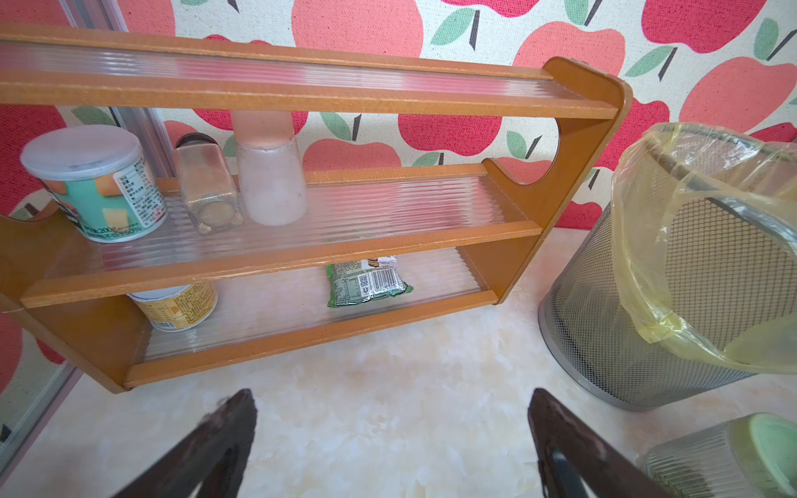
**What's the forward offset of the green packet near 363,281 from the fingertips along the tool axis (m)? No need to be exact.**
0.27 meters

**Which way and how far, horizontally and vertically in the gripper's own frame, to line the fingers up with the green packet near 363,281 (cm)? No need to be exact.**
4 centimeters left, then 13 centimeters down

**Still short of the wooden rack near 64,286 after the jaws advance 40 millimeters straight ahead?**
Yes

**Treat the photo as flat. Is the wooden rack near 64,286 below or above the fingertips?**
Above

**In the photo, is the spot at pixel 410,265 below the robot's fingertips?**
No

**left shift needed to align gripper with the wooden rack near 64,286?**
Yes

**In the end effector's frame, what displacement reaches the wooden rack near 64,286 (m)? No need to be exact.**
0.24 meters left, then 0.03 meters down, then 0.11 meters forward

